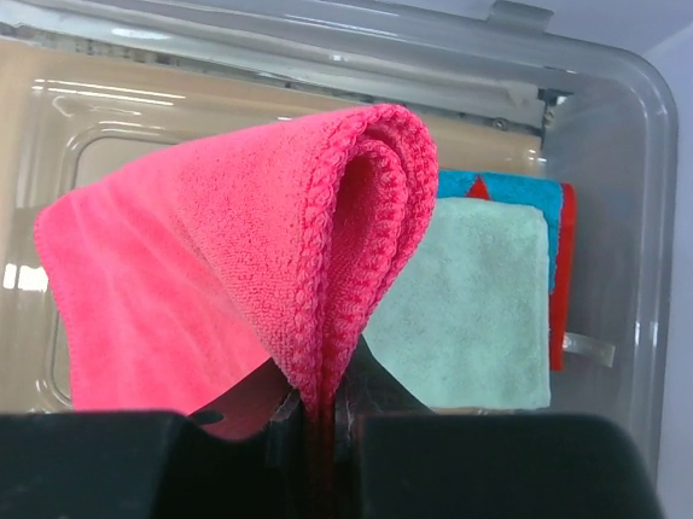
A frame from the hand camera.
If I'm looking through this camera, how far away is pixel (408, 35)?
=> 27.7cm
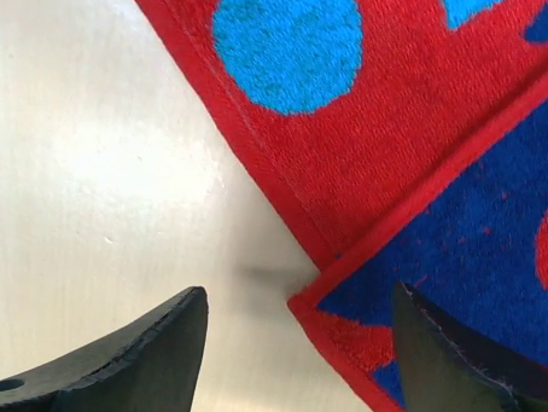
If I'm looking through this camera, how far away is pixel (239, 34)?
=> 14.7cm
